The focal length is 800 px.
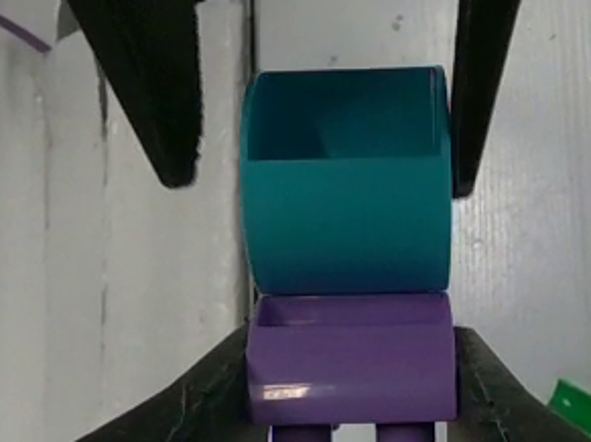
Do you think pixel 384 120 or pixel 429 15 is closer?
pixel 384 120

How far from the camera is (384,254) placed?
4.85 inches

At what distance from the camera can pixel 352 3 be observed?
441mm

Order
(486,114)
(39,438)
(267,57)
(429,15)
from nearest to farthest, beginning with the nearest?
(486,114)
(429,15)
(267,57)
(39,438)

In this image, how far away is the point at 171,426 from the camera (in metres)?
0.097

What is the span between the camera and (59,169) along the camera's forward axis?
52.1cm

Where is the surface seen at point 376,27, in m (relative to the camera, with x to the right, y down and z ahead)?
(0.044, -0.104, 0.430)

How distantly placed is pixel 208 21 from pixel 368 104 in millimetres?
364

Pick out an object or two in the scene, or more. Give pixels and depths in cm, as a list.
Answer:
- purple brick (350, 361): 11.8 cm
- teal brick (346, 177): 11.8 cm

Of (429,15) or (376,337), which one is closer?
(376,337)

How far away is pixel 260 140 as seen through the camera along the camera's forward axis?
0.126m

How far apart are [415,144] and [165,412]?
54 millimetres

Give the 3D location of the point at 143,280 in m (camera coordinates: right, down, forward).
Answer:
(-0.085, 0.034, 0.465)

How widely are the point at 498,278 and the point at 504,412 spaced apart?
287mm

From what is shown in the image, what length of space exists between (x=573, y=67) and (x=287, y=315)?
0.968 ft

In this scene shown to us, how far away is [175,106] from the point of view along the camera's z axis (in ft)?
0.441

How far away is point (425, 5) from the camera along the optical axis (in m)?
0.419

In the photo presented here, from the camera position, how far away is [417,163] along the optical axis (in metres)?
0.116
